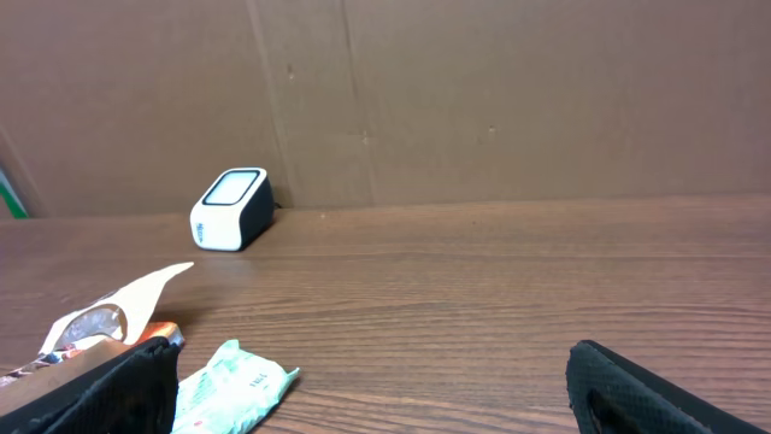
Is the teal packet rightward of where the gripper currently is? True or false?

false

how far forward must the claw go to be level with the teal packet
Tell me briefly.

Approximately 15 cm.

